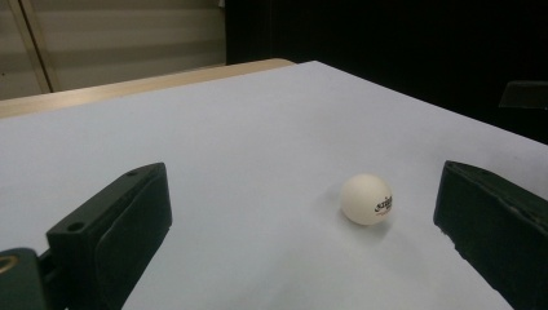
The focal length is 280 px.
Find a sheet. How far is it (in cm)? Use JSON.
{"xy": [226, 141], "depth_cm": 30.3}
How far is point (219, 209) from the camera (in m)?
0.22
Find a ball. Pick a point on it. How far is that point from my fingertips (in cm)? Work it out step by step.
Where the fingertips would meet: at (298, 173), depth ~ 11.4 cm
Ball: at (367, 198), depth ~ 20.4 cm
Ahead = object depth - fingertip depth = 20.4 - 11.4 = 9.0 cm
Right of the fingertips ~ 5.8 cm
Down from the fingertips ~ 2.4 cm
Total distance = sqrt(ahead**2 + right**2 + down**2) = sqrt(9.0**2 + 5.8**2 + 2.4**2) = 11.0 cm
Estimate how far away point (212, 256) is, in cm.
18.7
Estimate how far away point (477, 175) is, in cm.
7.3
